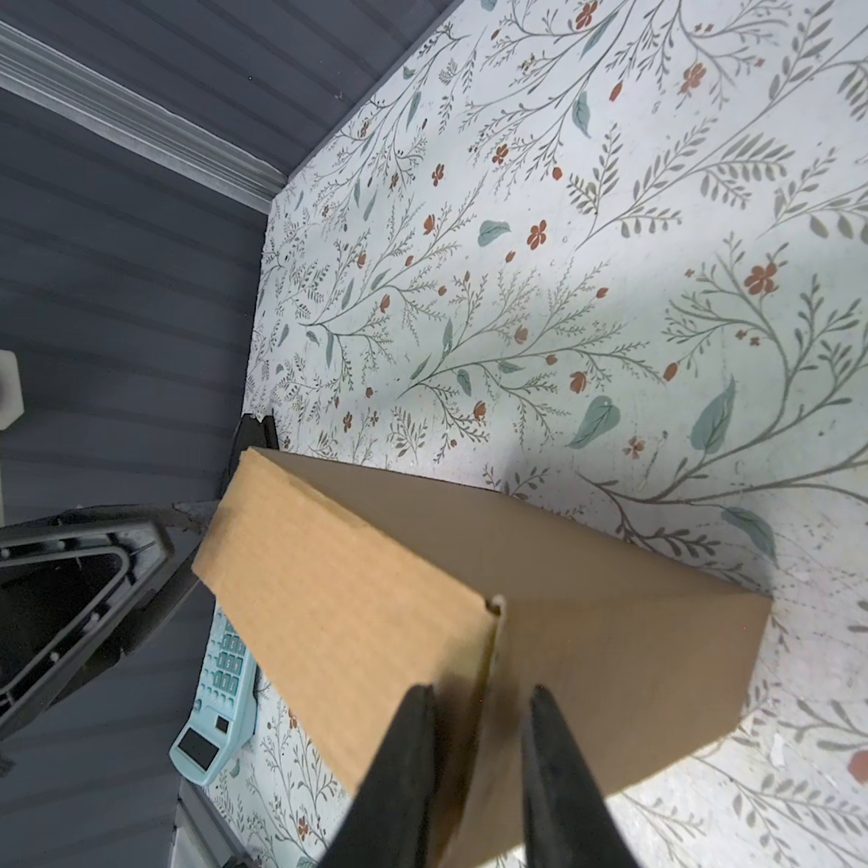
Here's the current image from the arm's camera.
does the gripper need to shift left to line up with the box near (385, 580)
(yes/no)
yes

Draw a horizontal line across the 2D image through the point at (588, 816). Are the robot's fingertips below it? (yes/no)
no

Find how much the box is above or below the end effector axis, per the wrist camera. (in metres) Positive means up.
0.008

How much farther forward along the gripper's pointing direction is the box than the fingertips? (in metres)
0.026

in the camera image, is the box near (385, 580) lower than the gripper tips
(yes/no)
no

